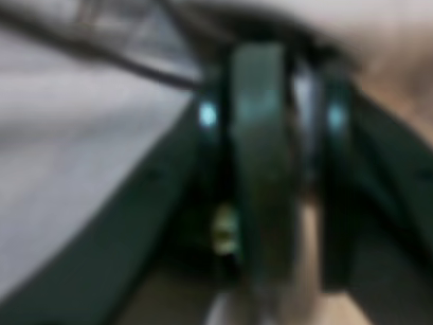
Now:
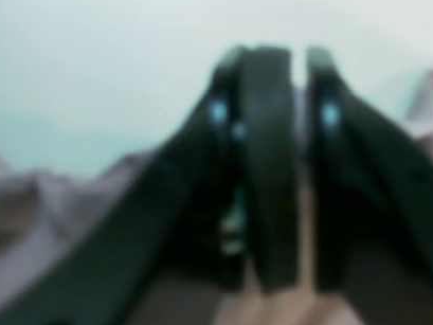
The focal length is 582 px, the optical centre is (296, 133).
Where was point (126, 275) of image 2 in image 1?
on the gripper
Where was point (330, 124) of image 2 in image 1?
on the gripper
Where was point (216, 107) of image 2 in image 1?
on the gripper
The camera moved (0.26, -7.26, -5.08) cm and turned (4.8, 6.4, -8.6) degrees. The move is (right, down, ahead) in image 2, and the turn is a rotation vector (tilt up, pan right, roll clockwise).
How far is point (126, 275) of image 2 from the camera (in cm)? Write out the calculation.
Same point in image 1: it moves with the camera, so can't triangulate
Depth by eye ≈ 6.7 cm
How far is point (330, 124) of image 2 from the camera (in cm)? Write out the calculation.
Same point in image 1: it moves with the camera, so can't triangulate
Depth by eye ≈ 9.6 cm
